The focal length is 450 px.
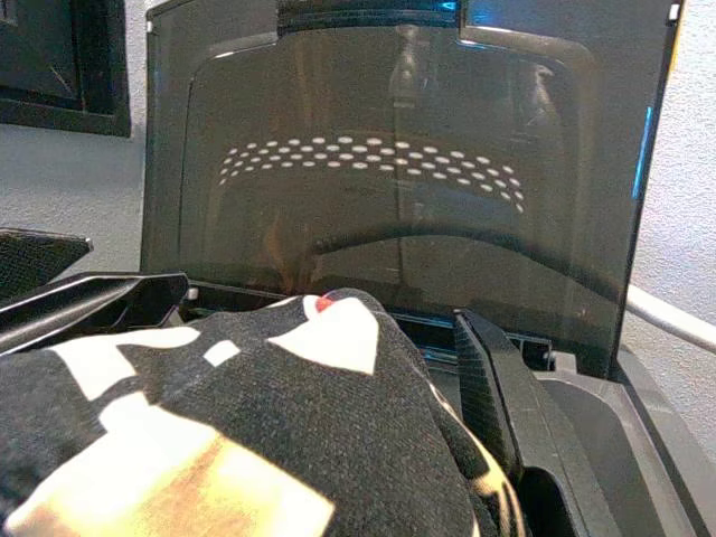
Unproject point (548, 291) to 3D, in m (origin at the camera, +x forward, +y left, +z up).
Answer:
(0.339, -0.142, -0.024)

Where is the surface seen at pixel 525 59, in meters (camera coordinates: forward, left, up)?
(0.340, -0.125, 0.149)

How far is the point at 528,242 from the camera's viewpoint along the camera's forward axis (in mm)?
339

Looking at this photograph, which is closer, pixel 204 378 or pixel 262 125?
pixel 204 378

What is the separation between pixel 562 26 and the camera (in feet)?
1.107

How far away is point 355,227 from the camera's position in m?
0.385

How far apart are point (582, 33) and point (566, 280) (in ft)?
0.591

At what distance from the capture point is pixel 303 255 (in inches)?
15.94

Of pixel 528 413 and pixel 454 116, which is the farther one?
pixel 454 116

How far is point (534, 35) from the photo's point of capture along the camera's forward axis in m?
0.344

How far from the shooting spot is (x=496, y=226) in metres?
0.346

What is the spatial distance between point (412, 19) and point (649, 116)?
190 mm

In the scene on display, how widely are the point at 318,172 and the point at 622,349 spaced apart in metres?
0.270

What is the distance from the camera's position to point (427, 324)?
36.3 centimetres

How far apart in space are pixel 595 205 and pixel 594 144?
42 millimetres

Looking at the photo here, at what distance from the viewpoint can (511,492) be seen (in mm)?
62

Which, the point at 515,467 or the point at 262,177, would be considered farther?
the point at 262,177

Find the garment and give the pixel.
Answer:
(225, 449)
